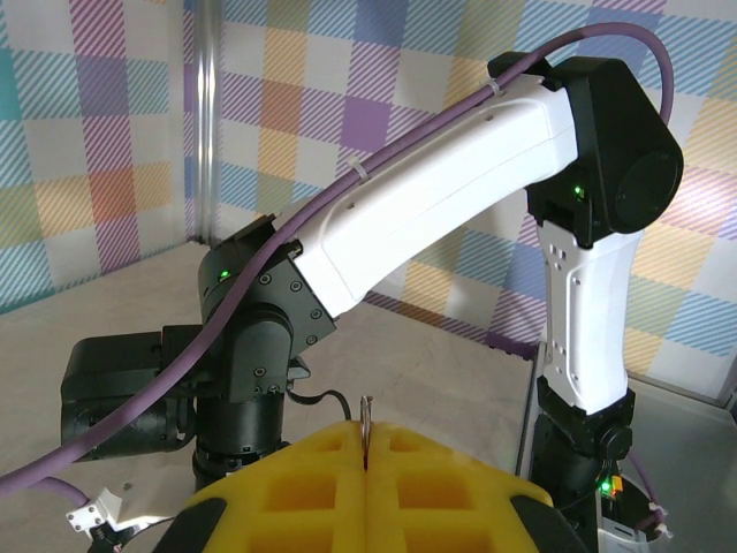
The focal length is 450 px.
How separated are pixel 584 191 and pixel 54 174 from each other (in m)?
0.728

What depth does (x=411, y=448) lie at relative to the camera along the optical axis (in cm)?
7.8

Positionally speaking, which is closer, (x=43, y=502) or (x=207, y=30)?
(x=43, y=502)

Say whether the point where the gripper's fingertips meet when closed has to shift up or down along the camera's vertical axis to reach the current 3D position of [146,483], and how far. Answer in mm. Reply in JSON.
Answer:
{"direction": "down", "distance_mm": 109}

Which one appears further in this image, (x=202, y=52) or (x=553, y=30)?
(x=202, y=52)

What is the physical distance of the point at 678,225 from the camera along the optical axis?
65.7 centimetres

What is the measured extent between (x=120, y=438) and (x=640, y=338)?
30.15 inches

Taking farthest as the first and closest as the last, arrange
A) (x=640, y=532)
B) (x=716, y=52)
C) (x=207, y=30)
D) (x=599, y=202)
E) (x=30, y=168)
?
(x=207, y=30), (x=30, y=168), (x=716, y=52), (x=640, y=532), (x=599, y=202)

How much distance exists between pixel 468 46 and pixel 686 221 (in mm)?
416

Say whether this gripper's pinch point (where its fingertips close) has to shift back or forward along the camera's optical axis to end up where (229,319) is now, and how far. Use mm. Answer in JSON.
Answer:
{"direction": "forward", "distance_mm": 143}

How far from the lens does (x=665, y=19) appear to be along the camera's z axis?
0.583m

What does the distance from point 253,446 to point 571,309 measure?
0.267 meters

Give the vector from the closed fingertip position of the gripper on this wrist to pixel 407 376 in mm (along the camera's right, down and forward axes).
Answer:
(64, 107, 563)

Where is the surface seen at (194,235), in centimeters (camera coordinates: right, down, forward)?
(-37.5, -9.5, 100.7)

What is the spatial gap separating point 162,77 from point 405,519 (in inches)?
36.17

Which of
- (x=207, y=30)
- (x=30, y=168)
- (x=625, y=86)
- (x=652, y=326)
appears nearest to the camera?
(x=625, y=86)

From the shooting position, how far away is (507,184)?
26.9 cm

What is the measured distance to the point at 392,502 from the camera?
63 mm

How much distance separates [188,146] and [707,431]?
102.0 centimetres

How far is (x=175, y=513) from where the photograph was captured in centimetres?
29.4

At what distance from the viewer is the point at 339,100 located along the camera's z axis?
0.808 metres

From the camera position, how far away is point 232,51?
33.67 inches

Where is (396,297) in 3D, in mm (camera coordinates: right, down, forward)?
(69, 39, 898)

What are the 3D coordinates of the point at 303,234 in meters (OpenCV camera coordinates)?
(-0.032, -0.024, 0.250)

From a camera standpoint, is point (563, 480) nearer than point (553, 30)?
Yes

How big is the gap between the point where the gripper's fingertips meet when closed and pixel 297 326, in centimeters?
16.5

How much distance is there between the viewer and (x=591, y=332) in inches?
14.76
